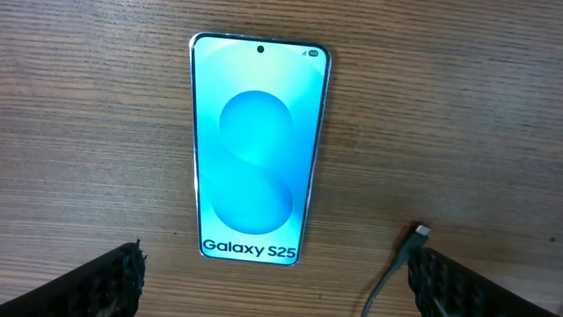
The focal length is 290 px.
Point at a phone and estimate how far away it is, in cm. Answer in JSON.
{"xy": [260, 75], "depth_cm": 14.5}
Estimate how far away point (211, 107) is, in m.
0.153
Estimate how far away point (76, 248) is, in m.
0.208
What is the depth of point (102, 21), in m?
0.143
